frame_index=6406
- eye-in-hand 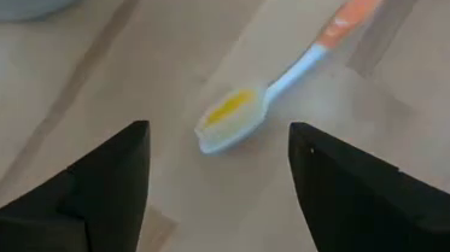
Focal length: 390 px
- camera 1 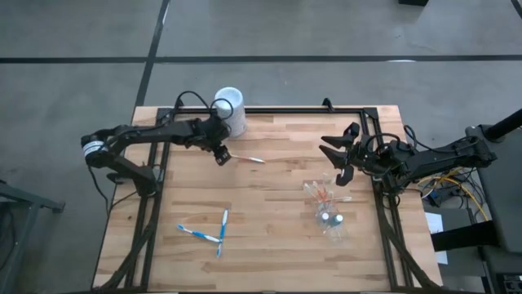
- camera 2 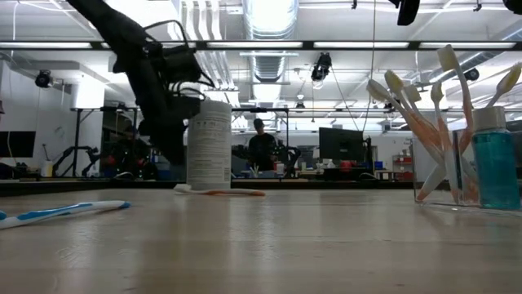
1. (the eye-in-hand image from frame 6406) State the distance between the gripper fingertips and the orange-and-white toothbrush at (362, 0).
From the fingertips, the distance to the orange-and-white toothbrush at (362, 0) comes to 9.9 centimeters.
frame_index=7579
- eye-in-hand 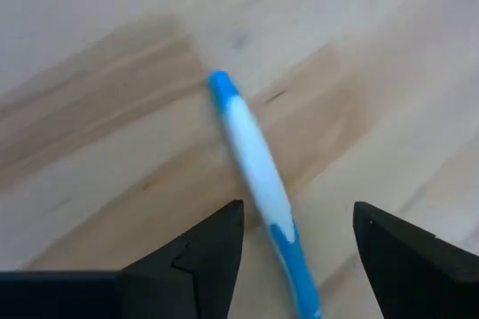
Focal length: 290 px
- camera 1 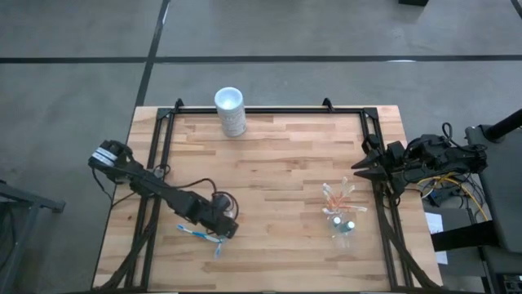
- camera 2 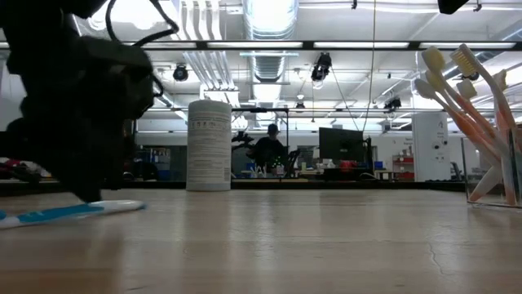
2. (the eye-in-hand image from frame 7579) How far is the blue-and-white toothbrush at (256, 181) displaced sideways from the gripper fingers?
The lateral shift required before the jaws line up with the blue-and-white toothbrush at (256, 181) is 1.6 centimeters to the left.
